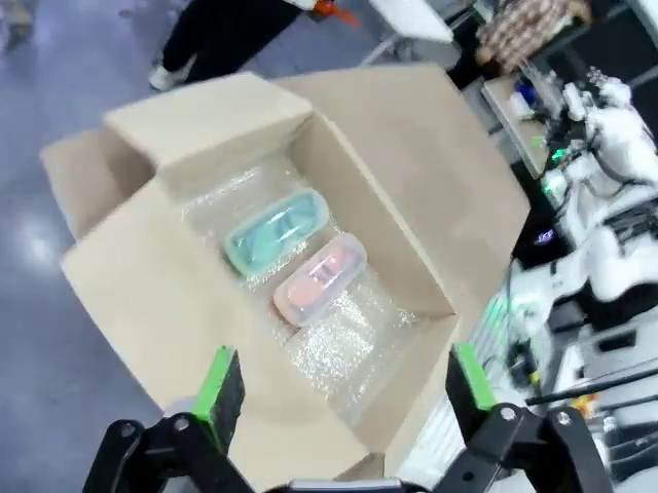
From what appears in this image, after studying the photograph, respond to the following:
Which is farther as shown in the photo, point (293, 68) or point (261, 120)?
point (293, 68)

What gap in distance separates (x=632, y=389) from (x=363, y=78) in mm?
2525

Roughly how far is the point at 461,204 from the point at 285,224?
0.516m

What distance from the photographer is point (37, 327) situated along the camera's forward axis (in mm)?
954

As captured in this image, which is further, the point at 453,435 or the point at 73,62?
the point at 73,62

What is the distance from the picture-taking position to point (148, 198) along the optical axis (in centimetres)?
30.1

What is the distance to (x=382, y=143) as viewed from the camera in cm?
71.3

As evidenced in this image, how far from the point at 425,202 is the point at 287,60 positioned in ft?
5.751

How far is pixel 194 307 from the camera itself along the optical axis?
0.982ft

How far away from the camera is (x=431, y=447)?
71.5 centimetres

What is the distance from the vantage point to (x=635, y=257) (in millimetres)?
827

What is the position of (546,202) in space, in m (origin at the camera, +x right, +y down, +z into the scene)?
(1.361, -0.308, 2.046)

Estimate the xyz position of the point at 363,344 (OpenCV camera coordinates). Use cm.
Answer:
(4.8, 12.8, 50.4)

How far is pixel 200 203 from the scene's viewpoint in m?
0.439

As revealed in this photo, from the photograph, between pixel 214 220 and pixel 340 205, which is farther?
pixel 340 205

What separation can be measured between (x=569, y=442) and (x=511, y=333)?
113.9 cm

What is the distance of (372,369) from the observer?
0.490 metres

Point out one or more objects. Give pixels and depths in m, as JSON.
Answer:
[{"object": "mint green case", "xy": [276, 232], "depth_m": 0.458}]
